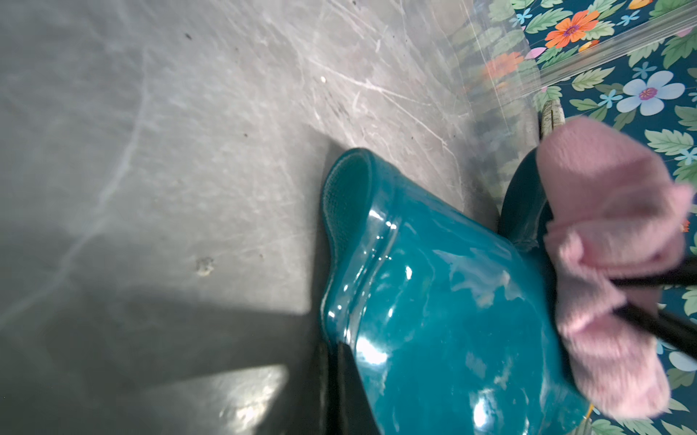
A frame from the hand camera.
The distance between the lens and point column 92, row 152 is 6 centimetres.
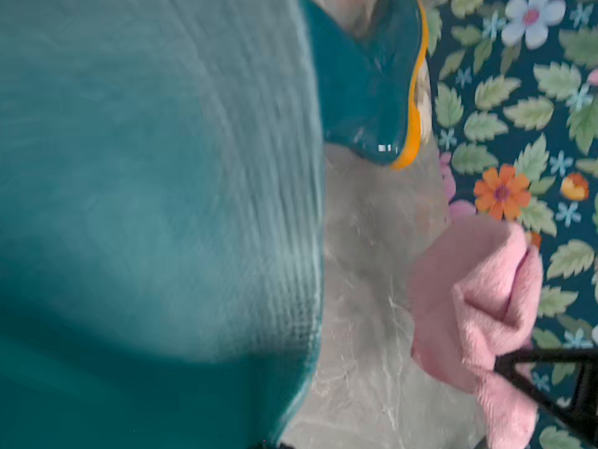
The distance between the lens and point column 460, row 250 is 38 centimetres.
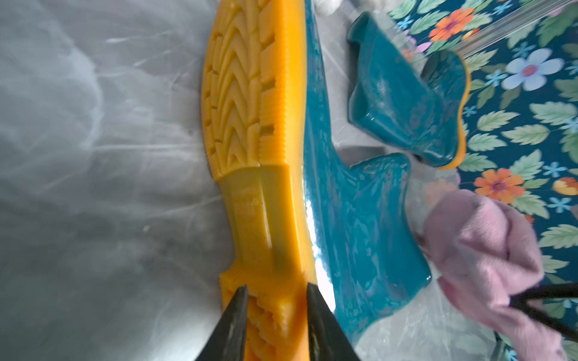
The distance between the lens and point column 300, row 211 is 9 centimetres.
